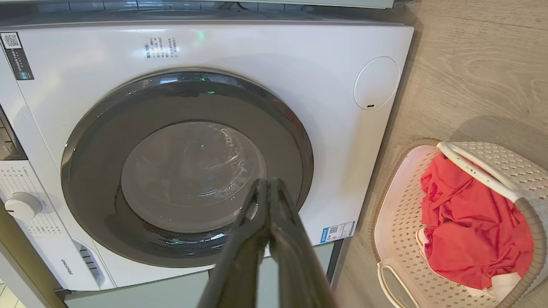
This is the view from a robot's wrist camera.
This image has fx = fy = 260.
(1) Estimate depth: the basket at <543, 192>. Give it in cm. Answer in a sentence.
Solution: The range from the camera to the basket at <543, 192> is 28.8 cm.
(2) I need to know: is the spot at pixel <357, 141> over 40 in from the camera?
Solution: nope
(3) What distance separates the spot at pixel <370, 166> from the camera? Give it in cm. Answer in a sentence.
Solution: From the viewpoint of this photo, the spot at pixel <370, 166> is 69.2 cm away.
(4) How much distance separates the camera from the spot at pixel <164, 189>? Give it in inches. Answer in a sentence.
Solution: The camera is separated from the spot at pixel <164, 189> by 22.4 in.
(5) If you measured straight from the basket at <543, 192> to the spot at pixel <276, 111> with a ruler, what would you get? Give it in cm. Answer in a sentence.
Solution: The basket at <543, 192> and the spot at pixel <276, 111> sit about 37.3 cm from each other.
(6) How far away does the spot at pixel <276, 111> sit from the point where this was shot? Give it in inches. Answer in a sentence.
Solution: The z-distance from the camera to the spot at pixel <276, 111> is 18.8 in.
